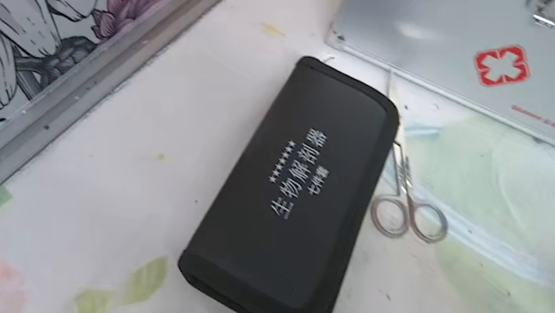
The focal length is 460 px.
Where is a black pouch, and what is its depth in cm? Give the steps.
Pixel: (264, 259)
Opposite edges: (237, 162), (358, 229)
Apparent size = sqrt((358 - 237)^2 + (229 - 162)^2) = 138 px
True size: about 8.1 cm
Distance = focal length * true size / apparent size = 460 * 8.1 / 138 = 27.0 cm
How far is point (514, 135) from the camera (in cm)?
36.8
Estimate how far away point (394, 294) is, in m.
0.28
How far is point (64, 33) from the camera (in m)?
0.33
